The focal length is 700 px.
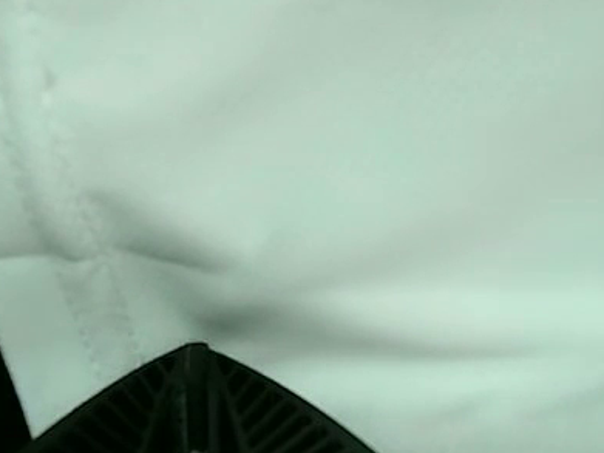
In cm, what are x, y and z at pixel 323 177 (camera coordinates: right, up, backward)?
(0.4, 1.0, -14.2)

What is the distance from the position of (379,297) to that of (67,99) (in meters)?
0.074

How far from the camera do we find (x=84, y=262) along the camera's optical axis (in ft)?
0.465

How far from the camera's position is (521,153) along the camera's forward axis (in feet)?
0.479

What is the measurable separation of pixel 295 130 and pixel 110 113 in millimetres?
36

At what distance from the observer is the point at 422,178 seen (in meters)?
0.144

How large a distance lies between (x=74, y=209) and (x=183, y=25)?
42mm

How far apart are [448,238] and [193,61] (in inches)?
2.47

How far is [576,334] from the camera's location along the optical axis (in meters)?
0.154

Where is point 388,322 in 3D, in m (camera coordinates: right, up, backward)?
(0.018, -0.020, -0.148)

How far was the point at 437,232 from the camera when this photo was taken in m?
0.146

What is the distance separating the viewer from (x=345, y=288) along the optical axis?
14.6 cm

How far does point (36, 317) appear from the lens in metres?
0.143

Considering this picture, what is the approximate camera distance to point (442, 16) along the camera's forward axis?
0.141 m

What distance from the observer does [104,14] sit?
134mm

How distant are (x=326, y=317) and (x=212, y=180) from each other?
3.7 centimetres

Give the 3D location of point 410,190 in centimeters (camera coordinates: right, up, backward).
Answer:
(2.2, 0.7, -14.4)

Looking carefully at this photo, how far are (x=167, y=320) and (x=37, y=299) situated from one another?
0.089 ft
